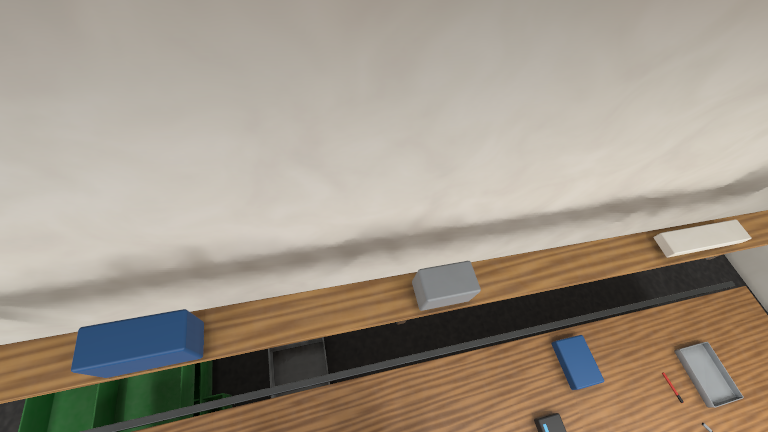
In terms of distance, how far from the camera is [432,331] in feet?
9.834

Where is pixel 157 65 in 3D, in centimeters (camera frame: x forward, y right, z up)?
(71.1, -46.9, 31.2)

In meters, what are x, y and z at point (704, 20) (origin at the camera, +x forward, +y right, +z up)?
(0.939, 0.877, 0.535)

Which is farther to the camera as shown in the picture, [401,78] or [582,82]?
[582,82]

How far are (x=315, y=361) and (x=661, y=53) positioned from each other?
2759mm

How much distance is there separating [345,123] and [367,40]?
0.833 ft

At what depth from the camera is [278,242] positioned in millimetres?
1503

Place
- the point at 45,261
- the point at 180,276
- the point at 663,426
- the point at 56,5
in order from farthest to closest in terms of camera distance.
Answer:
the point at 663,426 → the point at 180,276 → the point at 45,261 → the point at 56,5

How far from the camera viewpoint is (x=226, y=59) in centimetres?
73.3

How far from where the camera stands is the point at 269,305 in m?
1.303

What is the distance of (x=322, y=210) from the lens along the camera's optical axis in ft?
4.440

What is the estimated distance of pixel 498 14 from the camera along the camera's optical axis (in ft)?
2.573

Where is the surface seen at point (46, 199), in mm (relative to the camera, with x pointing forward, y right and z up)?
(970, -954, 47)

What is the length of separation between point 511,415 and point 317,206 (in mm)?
1651

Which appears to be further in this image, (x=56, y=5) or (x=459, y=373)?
(x=459, y=373)

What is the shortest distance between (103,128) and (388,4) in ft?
2.357

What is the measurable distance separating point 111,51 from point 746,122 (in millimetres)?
2285

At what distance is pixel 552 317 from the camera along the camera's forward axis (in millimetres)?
3201

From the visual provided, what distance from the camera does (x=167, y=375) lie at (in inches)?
92.64

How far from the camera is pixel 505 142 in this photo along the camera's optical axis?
1230 millimetres

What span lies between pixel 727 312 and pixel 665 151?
1766 millimetres

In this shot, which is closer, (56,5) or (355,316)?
(56,5)

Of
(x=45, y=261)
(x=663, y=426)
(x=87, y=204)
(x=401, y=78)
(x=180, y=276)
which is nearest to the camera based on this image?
(x=401, y=78)
